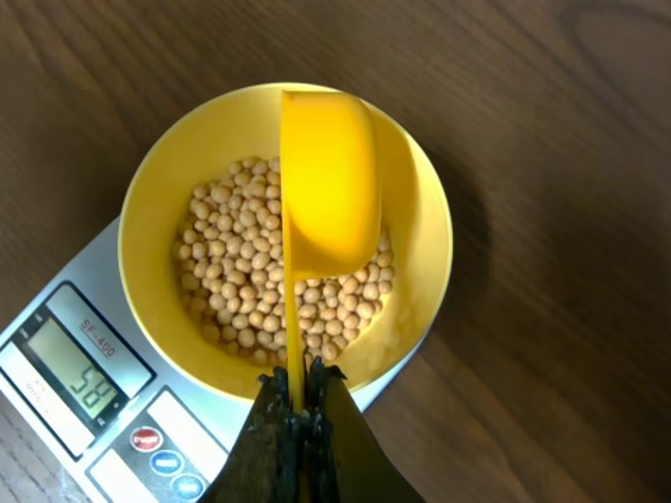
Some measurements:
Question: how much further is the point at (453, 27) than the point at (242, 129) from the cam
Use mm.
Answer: About 98 millimeters.

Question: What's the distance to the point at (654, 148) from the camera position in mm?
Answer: About 274 millimeters.

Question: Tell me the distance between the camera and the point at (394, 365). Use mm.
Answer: Its depth is about 156 millimeters.

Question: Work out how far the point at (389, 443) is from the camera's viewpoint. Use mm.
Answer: Depth: 225 millimeters.

